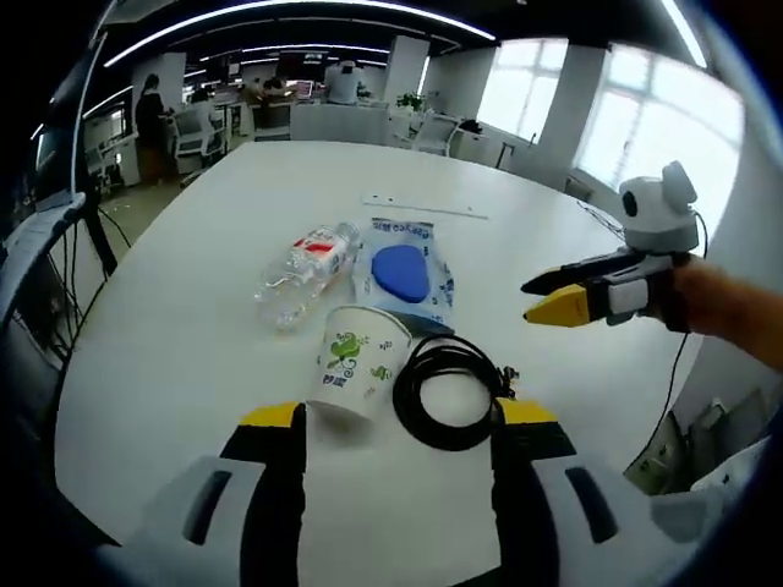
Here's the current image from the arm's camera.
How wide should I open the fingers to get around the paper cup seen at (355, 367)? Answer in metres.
about 0.059 metres
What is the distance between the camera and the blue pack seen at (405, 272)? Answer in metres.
about 0.333 metres
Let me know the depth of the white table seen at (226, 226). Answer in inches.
about 13.8 inches
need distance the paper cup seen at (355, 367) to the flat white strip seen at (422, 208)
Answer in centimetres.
about 42.3 centimetres
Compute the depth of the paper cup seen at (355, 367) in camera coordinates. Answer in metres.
about 0.170 metres
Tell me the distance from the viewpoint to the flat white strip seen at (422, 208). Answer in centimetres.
about 52.0 centimetres
